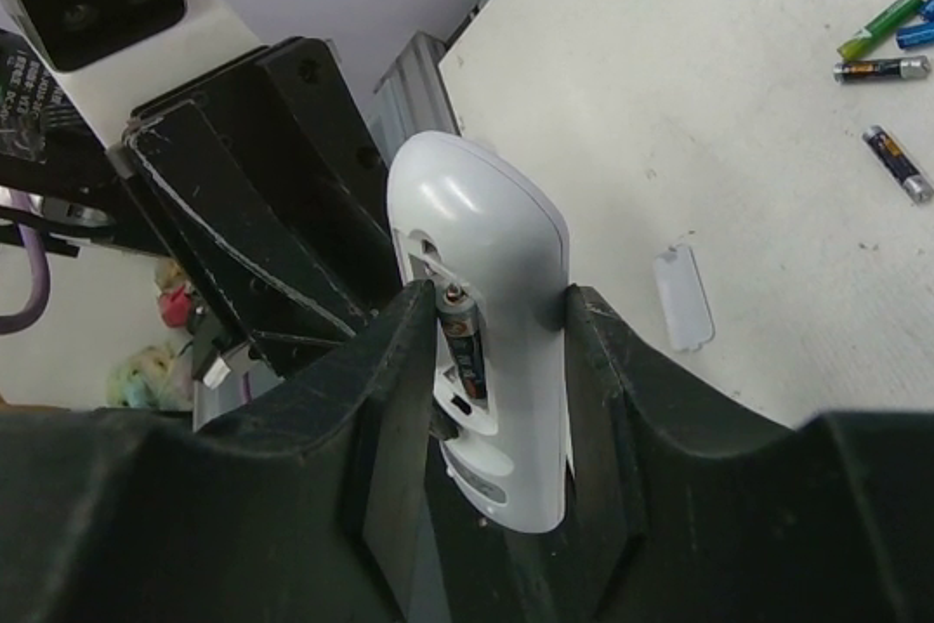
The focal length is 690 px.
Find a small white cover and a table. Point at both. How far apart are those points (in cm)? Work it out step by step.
Small white cover: at (684, 297), depth ≈ 38.9 cm
Table: at (743, 61), depth ≈ 40.4 cm
Gap in the image plane ≈ 14.3 cm
Depth gap = 40.4 − 38.9 = 1.5 cm
Distance = √(gap in the image plane² + depth gap²) = √(14.3² + 1.5²) = 14.4 cm
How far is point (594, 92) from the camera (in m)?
0.497
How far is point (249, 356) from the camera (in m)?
0.236
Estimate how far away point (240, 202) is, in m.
0.197
